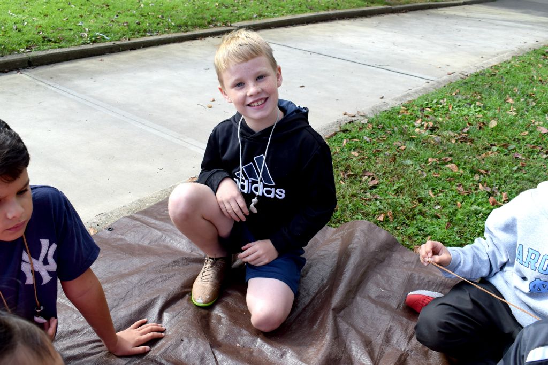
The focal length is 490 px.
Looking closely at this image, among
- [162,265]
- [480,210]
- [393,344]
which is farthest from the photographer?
[480,210]

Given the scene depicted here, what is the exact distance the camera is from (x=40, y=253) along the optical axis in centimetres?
166

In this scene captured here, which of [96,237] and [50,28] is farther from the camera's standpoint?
[50,28]

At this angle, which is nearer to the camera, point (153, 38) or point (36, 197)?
point (36, 197)

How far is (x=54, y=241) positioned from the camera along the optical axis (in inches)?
66.2

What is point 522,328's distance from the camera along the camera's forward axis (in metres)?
1.99

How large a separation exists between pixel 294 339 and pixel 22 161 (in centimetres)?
142

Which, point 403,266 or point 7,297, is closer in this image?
point 7,297

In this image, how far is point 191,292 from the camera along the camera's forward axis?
250cm

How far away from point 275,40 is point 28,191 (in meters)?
6.77

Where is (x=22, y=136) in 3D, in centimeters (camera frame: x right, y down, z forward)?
(-206, -38, 402)

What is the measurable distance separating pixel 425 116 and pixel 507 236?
3.06m

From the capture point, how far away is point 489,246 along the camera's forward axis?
214 centimetres

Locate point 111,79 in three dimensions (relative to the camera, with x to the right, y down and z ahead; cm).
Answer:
(-182, -116, 552)

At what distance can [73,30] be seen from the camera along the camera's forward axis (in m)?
6.75

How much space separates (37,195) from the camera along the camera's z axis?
1.63 metres

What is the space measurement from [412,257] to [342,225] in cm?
47

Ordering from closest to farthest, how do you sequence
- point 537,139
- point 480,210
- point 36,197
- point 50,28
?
point 36,197 → point 480,210 → point 537,139 → point 50,28

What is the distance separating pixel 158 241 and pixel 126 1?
6988 millimetres

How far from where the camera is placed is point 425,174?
384 cm

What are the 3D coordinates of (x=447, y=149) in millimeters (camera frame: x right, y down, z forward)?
(1495, -286, 4227)

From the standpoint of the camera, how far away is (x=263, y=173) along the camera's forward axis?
238 centimetres

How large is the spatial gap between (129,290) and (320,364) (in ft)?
3.37
